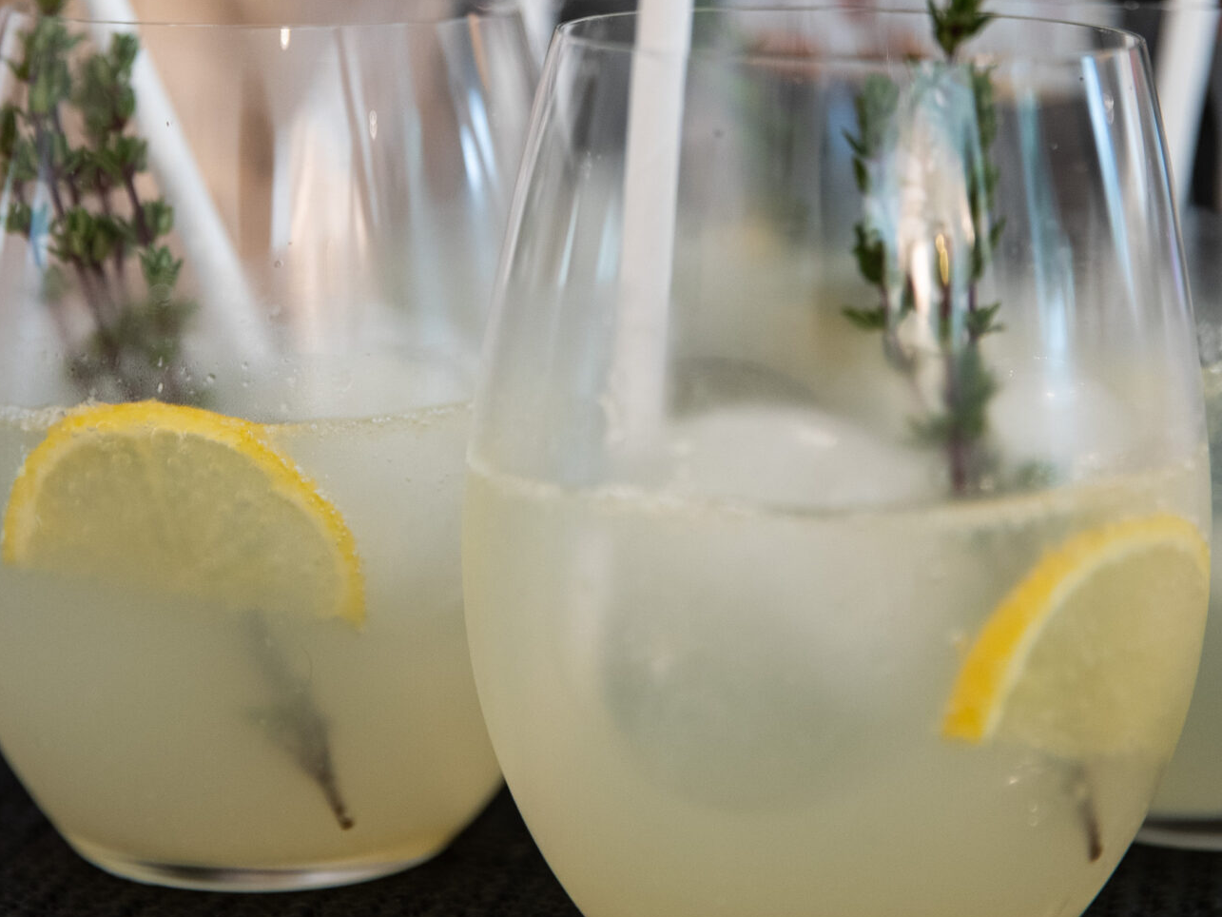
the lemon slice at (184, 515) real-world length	2 inches
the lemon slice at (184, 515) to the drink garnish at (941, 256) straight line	4 inches
